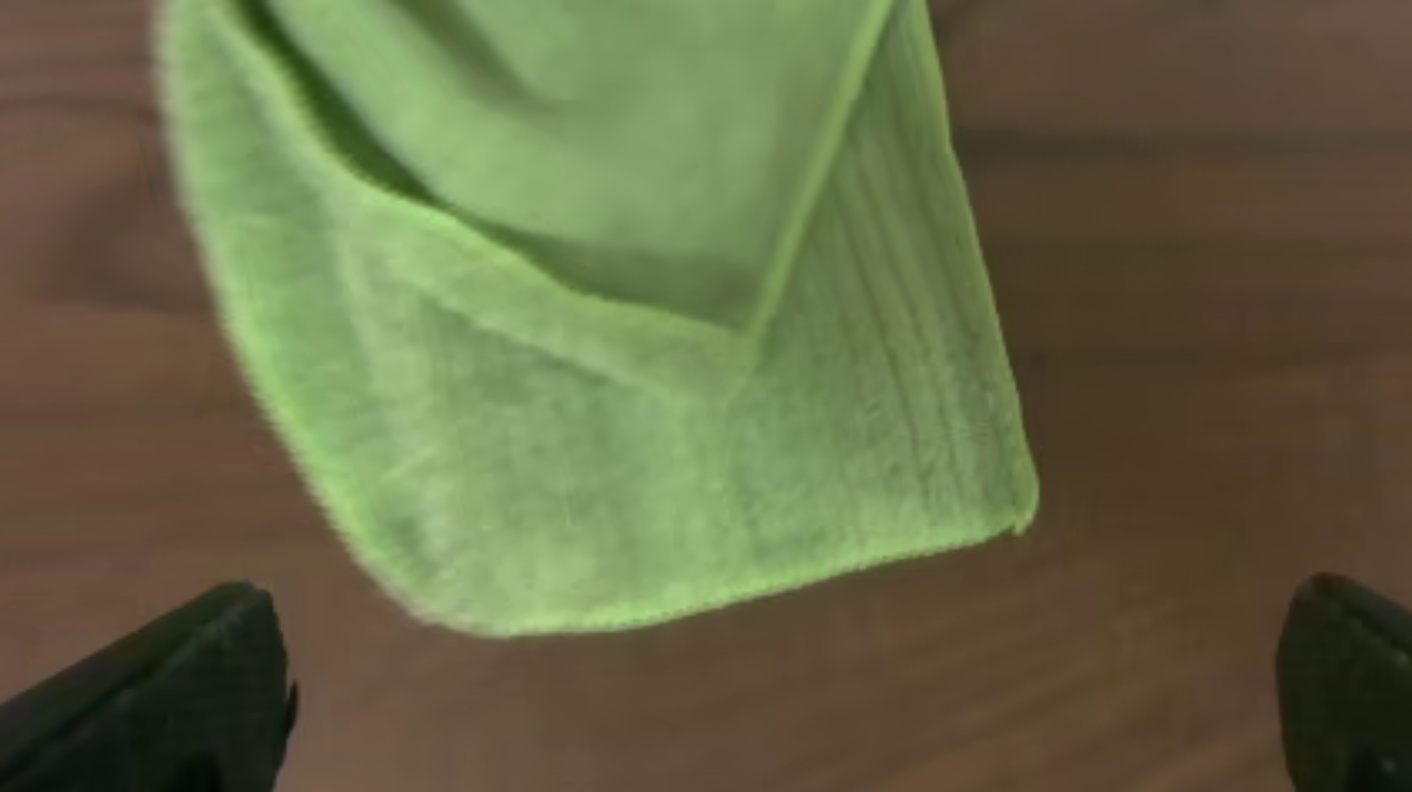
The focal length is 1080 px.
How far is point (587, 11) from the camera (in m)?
0.246
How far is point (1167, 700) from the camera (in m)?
0.219
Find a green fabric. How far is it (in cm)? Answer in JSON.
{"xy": [557, 108], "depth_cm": 23.7}
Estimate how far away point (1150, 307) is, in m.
0.246
